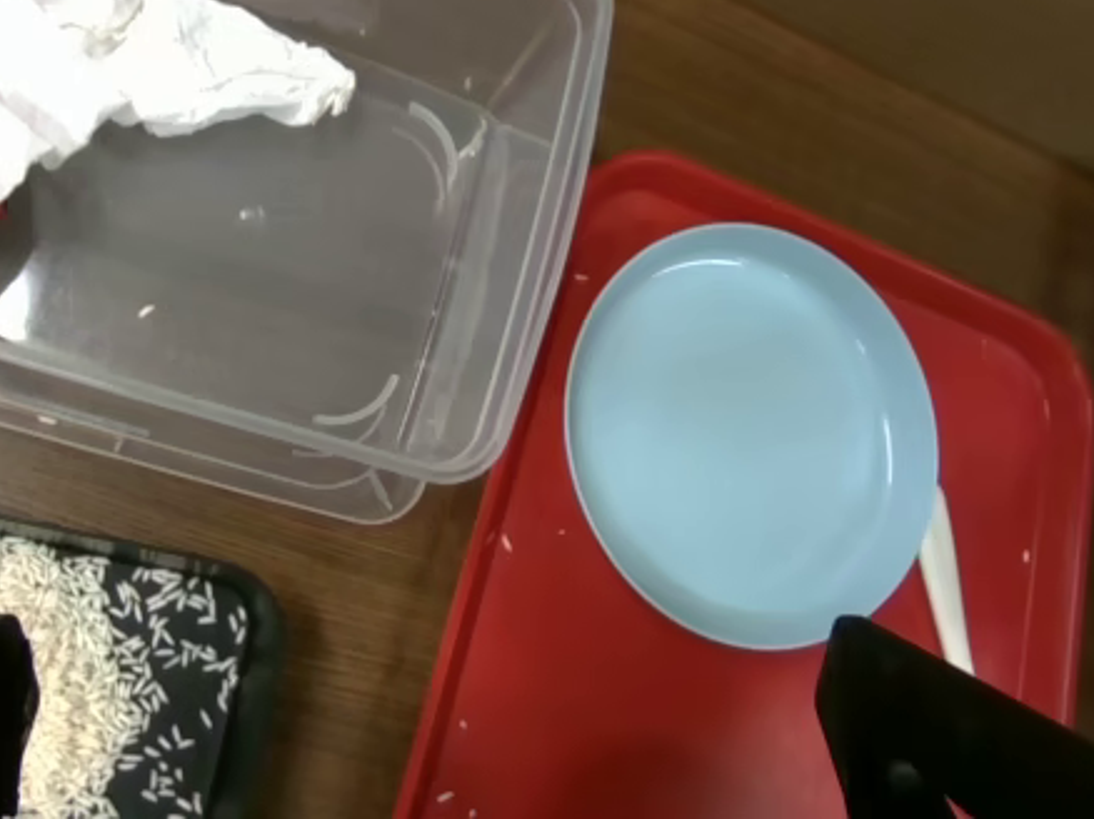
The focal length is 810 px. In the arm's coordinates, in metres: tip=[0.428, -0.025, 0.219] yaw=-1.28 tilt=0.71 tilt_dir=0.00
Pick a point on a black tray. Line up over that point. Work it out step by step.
Black tray: at (223, 770)
Spot straight below the gripper: (289, 581)
Offset right in the image ≈ -0.020 m
Offset up in the image ≈ -0.067 m
Image right, in the arm's axes = (cos(yaw), sin(yaw)) = (cos(-1.28), sin(-1.28)) = (0.287, -0.958)
Image up, in the arm's axes = (-sin(yaw), cos(yaw)) = (0.958, 0.287)
Move = offset right × image right + offset up × image up = -0.020 × (0.287, -0.958) + (-0.067) × (0.958, 0.287) = (-0.070, 0.000) m
New position = tip + move = (0.428, -0.025) + (-0.070, 0.000) = (0.358, -0.025) m
Distance to move = √((-0.070)² + 0.000²) = 0.070 m
Lined up to begin with (within 0.02 m)? 0.070 ≥ 0.02, so no
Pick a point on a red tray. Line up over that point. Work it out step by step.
Red tray: at (600, 717)
Spot straight below the gripper: (289, 581)
Offset right in the image ≈ 0.128 m
Offset up in the image ≈ -0.054 m
Image right, in the arm's axes = (cos(yaw), sin(yaw)) = (cos(-1.28), sin(-1.28)) = (0.287, -0.958)
Image up, in the arm's axes = (-sin(yaw), cos(yaw)) = (0.958, 0.287)
Move = offset right × image right + offset up × image up = 0.128 × (0.287, -0.958) + (-0.054) × (0.958, 0.287) = (-0.015, -0.138) m
New position = tip + move = (0.428, -0.025) + (-0.015, -0.138) = (0.413, -0.163) m
Distance to move = √((-0.015)² + (-0.138)²) = 0.139 m
Lined up to begin with (within 0.02 m)? 0.139 ≥ 0.02, so no
